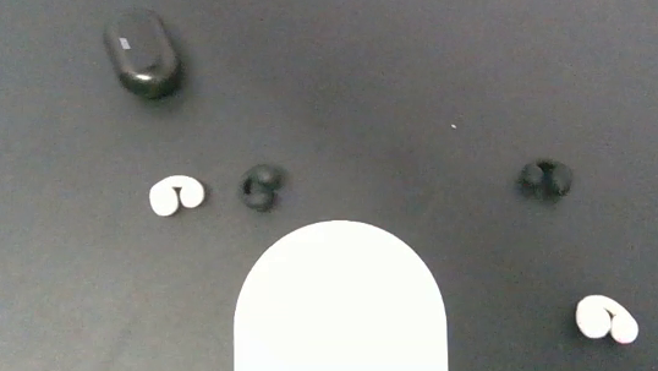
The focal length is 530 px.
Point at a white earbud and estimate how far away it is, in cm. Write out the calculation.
Location: (602, 316)
Edge pixels: (576, 313), (636, 323)
Size in the image = √((636 − 576)² + (323 − 313)²) = 61 px
Physical size ≈ 2.9 cm
Distance = focal length × physical size / size in the image = 530 × 2.9 / 61 = 25.2 cm
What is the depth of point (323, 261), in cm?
9.9
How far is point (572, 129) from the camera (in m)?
0.321
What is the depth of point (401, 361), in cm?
9.0
